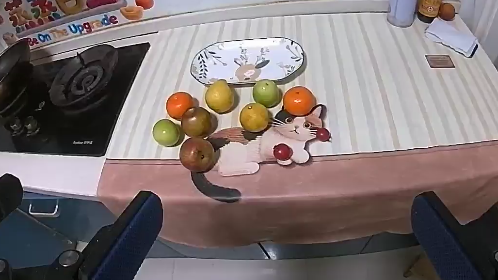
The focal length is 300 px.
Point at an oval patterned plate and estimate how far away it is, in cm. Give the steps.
Location: (293, 57)
Edge pixels: (190, 67), (305, 58)
Size in the image = sqrt((305 - 190)^2 + (67 - 58)^2) = 115 px
True size: about 28.5 cm
Distance from the camera = focal length * true size / size in the image = 300 * 28.5 / 115 = 74.3 cm
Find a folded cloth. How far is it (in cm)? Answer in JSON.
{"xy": [454, 37], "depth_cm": 73.3}
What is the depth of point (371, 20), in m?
0.825
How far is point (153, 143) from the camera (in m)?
0.606
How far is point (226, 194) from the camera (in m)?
0.520
